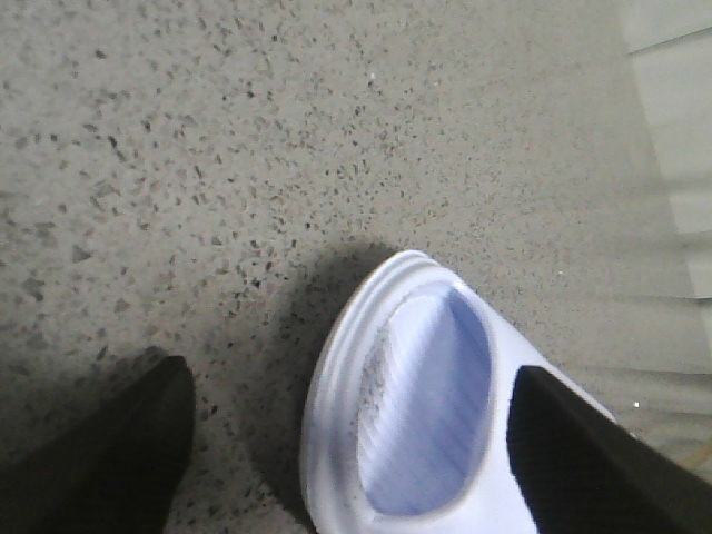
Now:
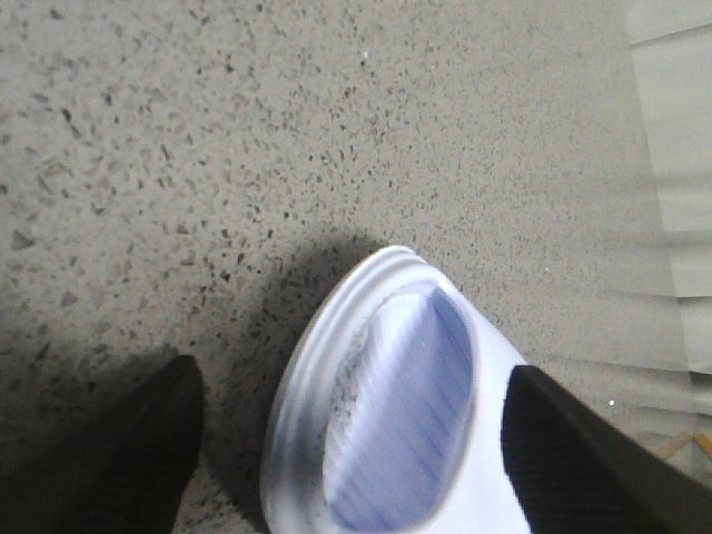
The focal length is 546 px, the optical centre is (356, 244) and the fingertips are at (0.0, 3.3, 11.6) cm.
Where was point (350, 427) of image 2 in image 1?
[379, 421]
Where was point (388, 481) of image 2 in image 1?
[416, 472]
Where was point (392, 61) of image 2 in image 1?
[397, 80]
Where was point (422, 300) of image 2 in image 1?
[438, 301]
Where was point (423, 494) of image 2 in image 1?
[449, 485]
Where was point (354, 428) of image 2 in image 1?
[382, 422]
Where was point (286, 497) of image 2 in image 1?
[325, 481]
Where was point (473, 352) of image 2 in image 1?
[491, 351]
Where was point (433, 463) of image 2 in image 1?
[458, 457]
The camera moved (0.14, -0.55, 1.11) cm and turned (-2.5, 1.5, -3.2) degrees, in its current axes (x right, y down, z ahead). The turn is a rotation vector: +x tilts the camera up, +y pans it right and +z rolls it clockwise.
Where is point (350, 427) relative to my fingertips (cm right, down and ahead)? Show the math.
Same point in image 1: (379, 421)
Lens distortion: small
With the camera's turn undone = (379, 421) rotated by (2.5, -1.5, 3.2) degrees = (355, 396)
Disparity in y = 396 − 427 = -31 px
Pixels from centre = 396 − 244 = 152 px
Depth = (focal length × move down − pixels from centre × move ahead) / disparity = (546 × (-0.55) − 152 × 1.11) / (-31) = (-300.3 − 168.72) / (-31) = -469.02 / (-31) = 15.1 cm
Right of the camera = (x − centre x) × depth / focal length = (350 − 356) × 15.1 / 546 = -0.2 cm
Down from the camera = (y − centre y) × depth / focal length = (427 − 244) × 15.1 / 546 = 5.1 cm
From the fingertips = (right, down, depth) − fingertips = (-0.2, 5.1, 15.1) − (0.0, 3.3, 11.6) = (-0.2, 1.8, 3.5) cm
Is that point where the fingertips would close? no
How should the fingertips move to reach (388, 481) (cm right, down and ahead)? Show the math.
Same point in image 1: (416, 472)
Lens distortion: small
With the camera's turn undone = (416, 472) rotated by (2.5, -1.5, 3.2) degrees = (389, 447)
Disparity in y = 447 − 481 = -34 px
Pixels from centre = 447 − 244 = 203 px
Depth = (focal length × move down − pixels from centre × move ahead) / disparity = (546 × (-0.55) − 203 × 1.11) / (-34) = (-300.3 − 225.33) / (-34) = -525.63 / (-34) = 15.5 cm
Right of the camera = (x − centre x) × depth / focal length = (388 − 356) × 15.5 / 546 = 0.9 cm
Down from the camera = (y − centre y) × depth / focal length = (481 − 244) × 15.5 / 546 = 6.7 cm
From the fingertips = (right, down, depth) − fingertips = (0.9, 6.7, 15.5) − (0.0, 3.3, 11.6) = (0.9, 3.4, 3.9) cm
Is that point where the fingertips would close? no
